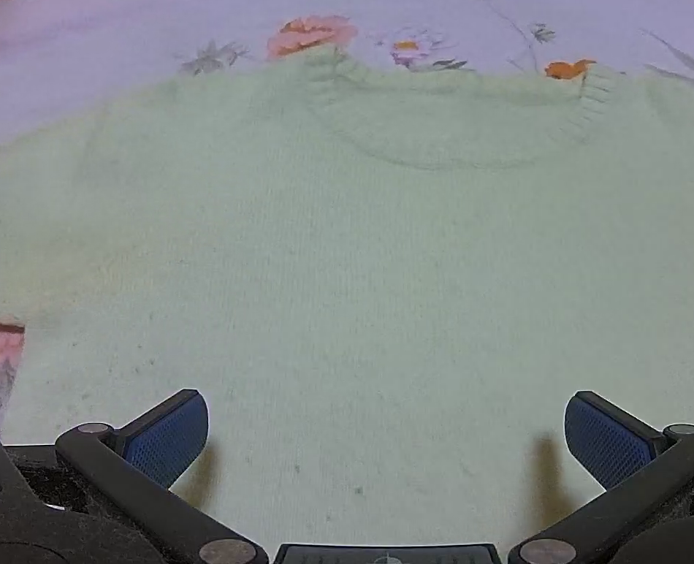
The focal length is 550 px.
### Range to pixel [293, 30]? In centimetres, please.
34 cm.

### How far away does pixel [2, 524] sit from the point where this was shot? In centimetres, please.
6 cm.

### Q: distance between pixel [496, 219] and pixel [2, 524]? In centimetres, please.
21 cm.

